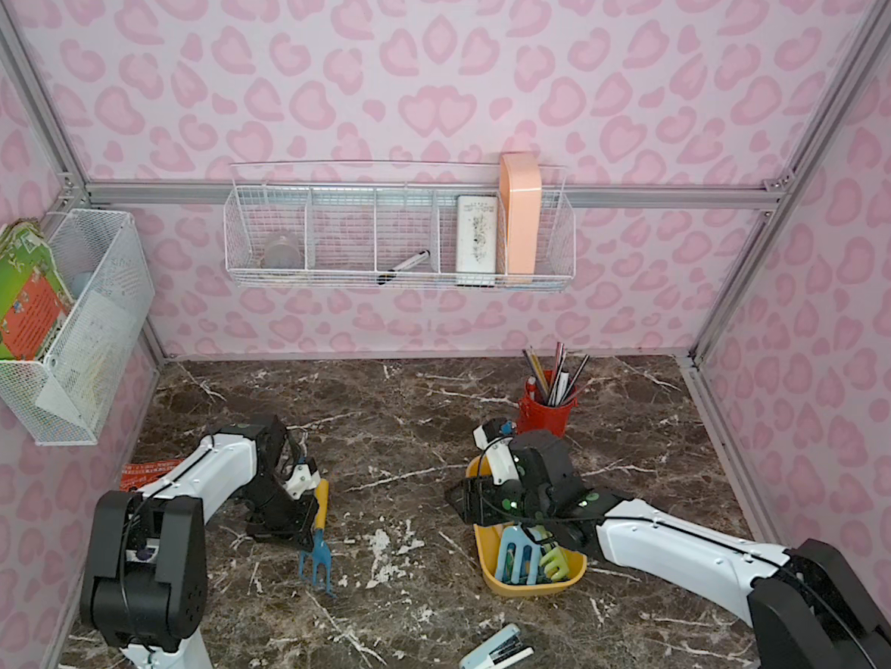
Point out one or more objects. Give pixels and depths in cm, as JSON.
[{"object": "pencils in cup", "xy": [556, 386], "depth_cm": 104.7}, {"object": "red pencil cup", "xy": [558, 417], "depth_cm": 105.0}, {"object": "pink box on shelf", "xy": [521, 175], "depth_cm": 83.1}, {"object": "white patterned card box", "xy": [476, 216], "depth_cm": 93.2}, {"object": "white mesh side basket", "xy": [75, 395], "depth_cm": 72.8}, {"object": "grey round object on shelf", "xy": [281, 255], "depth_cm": 98.1}]
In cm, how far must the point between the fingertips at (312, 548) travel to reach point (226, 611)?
16.2
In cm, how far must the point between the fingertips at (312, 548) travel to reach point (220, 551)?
16.7
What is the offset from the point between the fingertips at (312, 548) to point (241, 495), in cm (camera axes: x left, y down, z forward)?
7.5, -10.6, -13.6
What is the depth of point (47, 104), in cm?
84.7
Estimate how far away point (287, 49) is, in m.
0.827
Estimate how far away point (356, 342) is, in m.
1.259
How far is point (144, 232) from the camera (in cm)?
104.4
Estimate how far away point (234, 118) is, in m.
0.894
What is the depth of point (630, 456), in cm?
106.6
